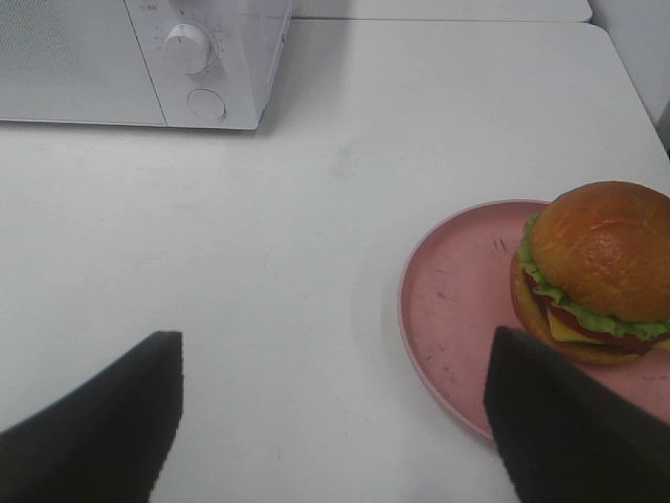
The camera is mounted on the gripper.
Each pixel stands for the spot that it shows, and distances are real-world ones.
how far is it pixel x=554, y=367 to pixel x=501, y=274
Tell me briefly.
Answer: 13.1 inches or so.
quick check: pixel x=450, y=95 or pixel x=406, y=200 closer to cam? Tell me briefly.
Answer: Going with pixel x=406, y=200.
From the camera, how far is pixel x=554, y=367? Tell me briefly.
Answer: 3.8 inches.
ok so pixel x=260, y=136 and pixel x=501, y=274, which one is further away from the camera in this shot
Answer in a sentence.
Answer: Pixel x=260, y=136 is the farther one.
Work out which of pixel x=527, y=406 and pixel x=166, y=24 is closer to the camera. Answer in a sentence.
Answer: It's pixel x=527, y=406.
